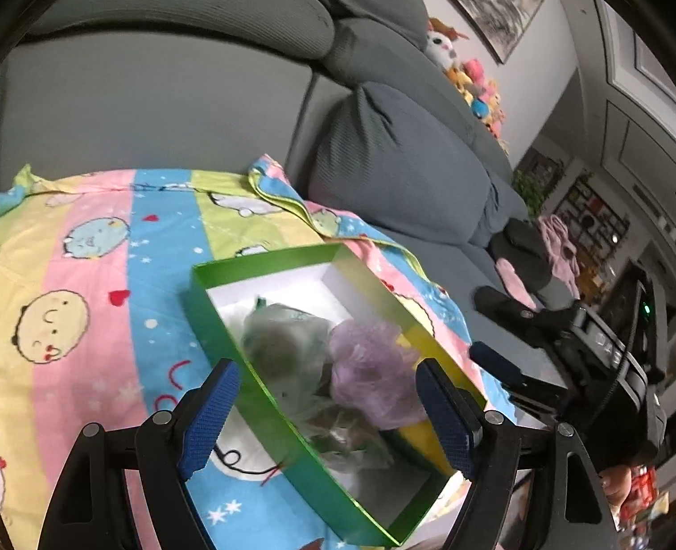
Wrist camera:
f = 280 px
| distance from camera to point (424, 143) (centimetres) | 59.4 |
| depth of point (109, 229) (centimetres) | 29.1 |
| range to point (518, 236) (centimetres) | 118.2 |
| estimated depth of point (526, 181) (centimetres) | 164.7 |
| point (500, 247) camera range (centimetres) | 118.7 |
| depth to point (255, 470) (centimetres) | 17.6 |
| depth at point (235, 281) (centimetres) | 26.9 |
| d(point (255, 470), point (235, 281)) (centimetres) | 18.3 |
